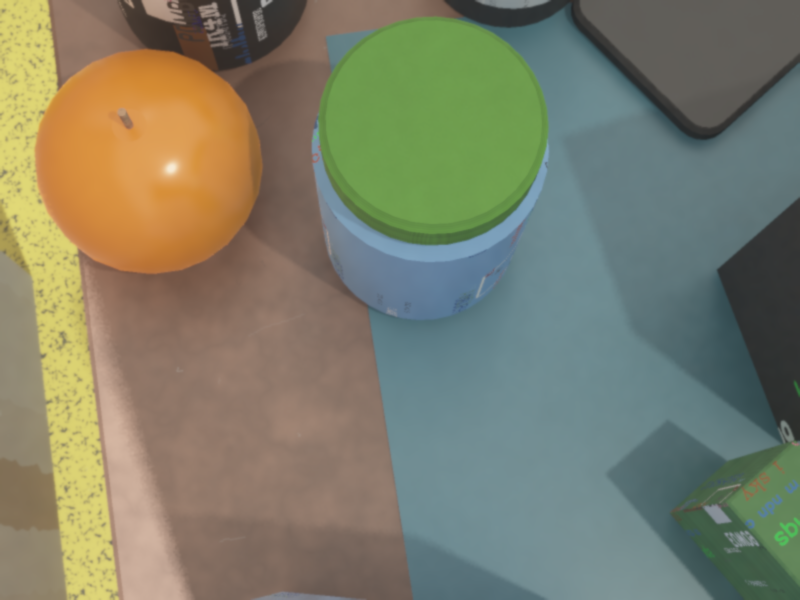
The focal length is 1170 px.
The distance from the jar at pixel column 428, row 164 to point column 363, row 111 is 22mm.
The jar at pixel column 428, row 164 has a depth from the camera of 297mm.
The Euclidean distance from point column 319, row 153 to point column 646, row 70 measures 144mm.
